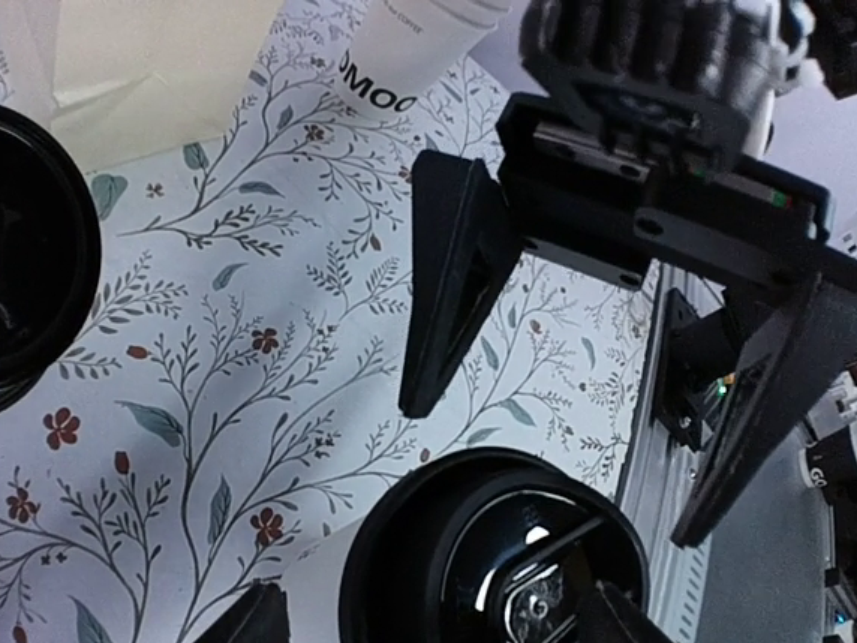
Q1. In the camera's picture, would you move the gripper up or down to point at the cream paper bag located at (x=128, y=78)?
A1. up

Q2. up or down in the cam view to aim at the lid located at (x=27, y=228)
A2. up

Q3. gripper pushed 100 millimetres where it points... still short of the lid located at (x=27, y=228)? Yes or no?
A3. no

